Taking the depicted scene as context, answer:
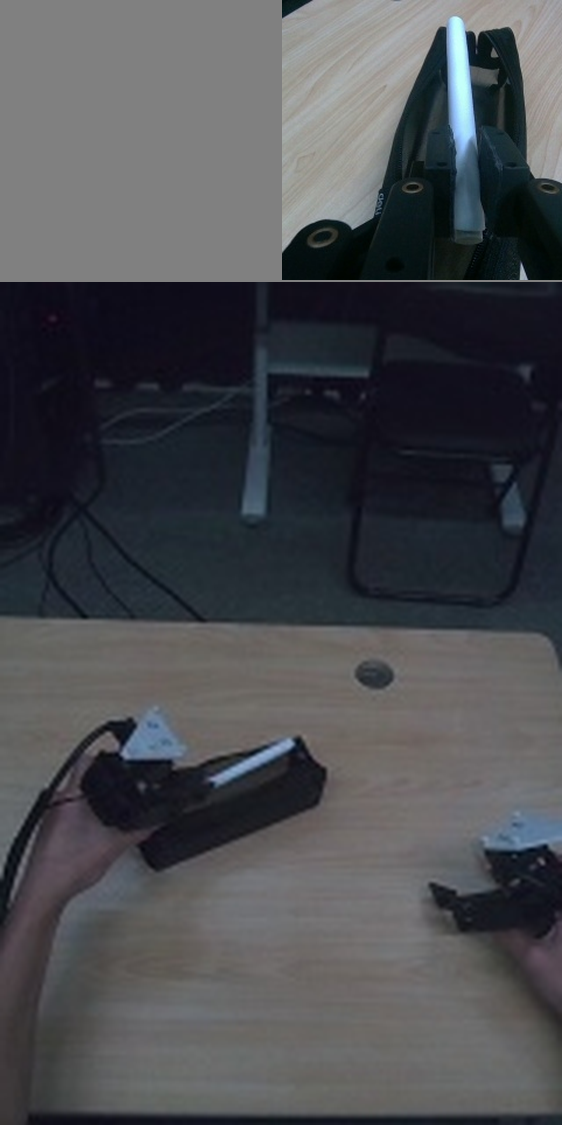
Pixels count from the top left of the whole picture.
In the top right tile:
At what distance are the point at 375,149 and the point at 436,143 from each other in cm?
13.5

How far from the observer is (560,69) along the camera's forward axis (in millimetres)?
245

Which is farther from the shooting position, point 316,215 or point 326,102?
point 326,102

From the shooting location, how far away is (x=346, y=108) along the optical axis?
0.810ft

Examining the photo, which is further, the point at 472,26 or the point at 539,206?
the point at 472,26

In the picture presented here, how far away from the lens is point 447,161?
0.265 feet

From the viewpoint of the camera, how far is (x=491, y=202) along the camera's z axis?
0.267ft

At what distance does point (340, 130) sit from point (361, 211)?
0.080 meters

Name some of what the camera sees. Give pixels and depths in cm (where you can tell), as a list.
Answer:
- pouch (420, 124)
- pen (460, 98): 13.3 cm

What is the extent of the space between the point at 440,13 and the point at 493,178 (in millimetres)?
288

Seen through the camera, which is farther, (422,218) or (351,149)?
(351,149)

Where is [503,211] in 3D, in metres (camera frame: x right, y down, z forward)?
(0.025, 0.023, 0.078)

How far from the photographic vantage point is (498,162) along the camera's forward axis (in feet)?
0.252

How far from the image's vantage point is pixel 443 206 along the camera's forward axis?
0.261 ft

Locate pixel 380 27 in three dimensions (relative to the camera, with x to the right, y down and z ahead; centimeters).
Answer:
(-4.9, -13.5, 30.8)

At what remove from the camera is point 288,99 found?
0.261 meters

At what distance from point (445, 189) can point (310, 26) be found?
1.063 ft

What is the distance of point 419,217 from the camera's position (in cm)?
6.2
